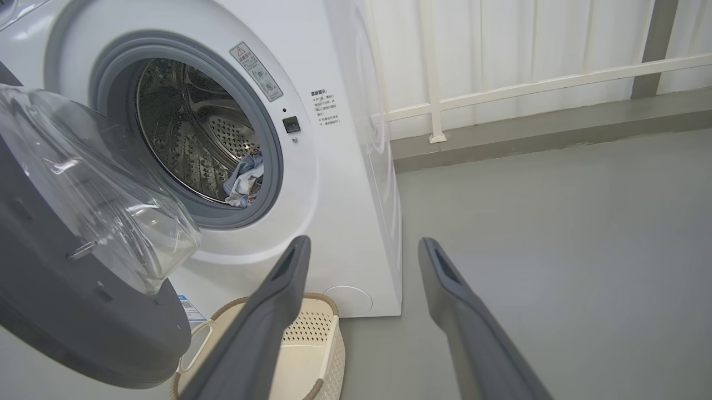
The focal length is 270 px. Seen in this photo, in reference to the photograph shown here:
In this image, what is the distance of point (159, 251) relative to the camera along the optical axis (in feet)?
0.971

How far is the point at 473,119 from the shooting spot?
1.168 meters

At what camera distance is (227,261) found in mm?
551

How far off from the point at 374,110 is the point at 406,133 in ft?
2.197

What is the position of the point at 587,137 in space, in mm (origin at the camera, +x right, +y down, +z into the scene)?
(844, -222, 961)

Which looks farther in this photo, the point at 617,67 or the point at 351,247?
the point at 617,67

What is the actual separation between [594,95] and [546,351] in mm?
1109

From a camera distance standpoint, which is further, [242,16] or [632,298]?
[632,298]

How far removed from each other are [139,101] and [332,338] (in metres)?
0.538

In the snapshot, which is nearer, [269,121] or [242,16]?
[242,16]

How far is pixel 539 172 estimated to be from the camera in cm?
92.2

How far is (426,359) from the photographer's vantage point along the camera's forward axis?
48.8cm

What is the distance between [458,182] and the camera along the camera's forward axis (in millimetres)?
999

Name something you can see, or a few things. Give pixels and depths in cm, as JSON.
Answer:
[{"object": "grey post", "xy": [649, 50], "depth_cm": 88.5}, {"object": "white rail", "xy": [556, 84], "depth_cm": 97.5}, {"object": "grey kerb", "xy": [528, 135], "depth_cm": 99.8}]

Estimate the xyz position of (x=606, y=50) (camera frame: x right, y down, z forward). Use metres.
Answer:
(0.898, -0.531, 0.924)

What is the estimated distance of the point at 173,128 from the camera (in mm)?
641

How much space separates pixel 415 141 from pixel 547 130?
489 mm

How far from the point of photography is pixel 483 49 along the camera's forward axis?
97.7 centimetres
